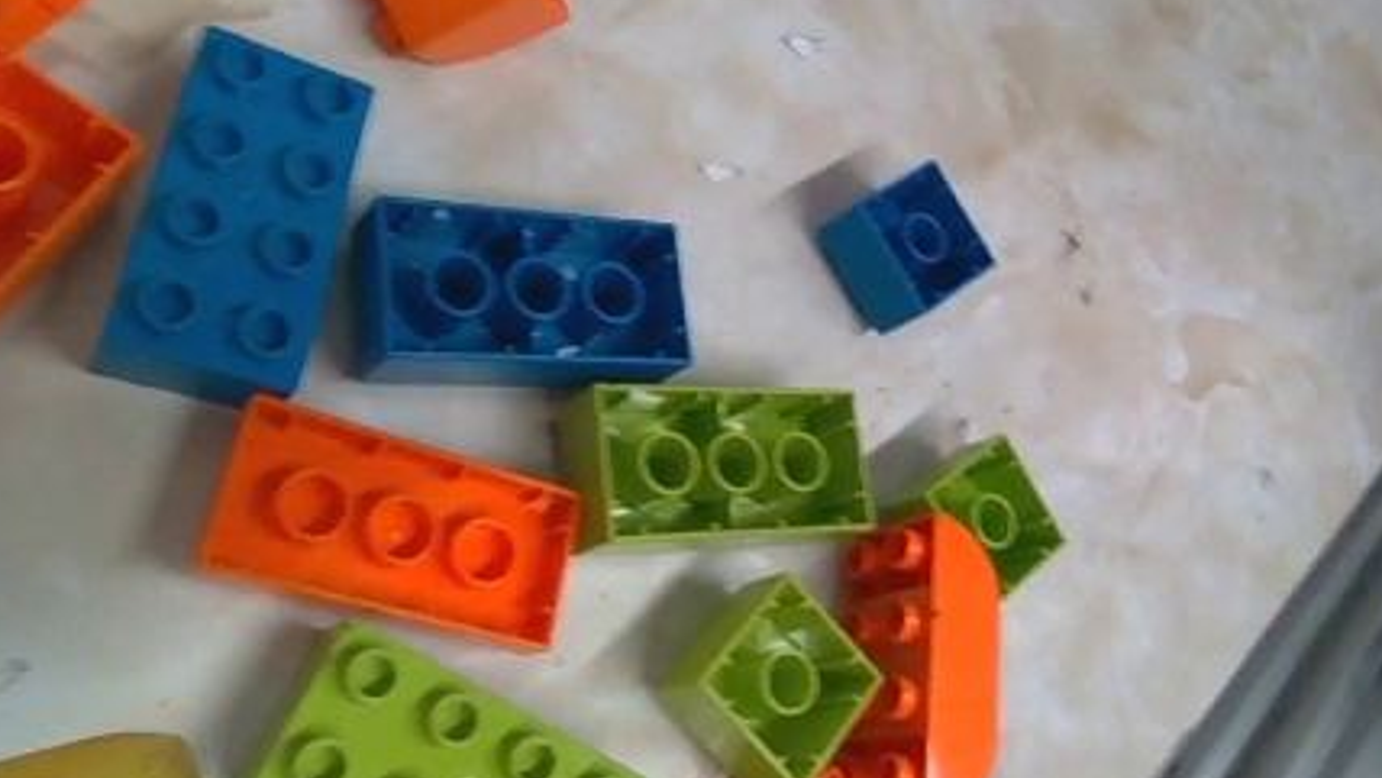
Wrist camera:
Longest visible extent of the studded blue brick at x=240, y=237, in mm? 65
Say how far the studded blue brick at x=240, y=237 is from the lime green brick at x=395, y=757. Give it in mm. 94
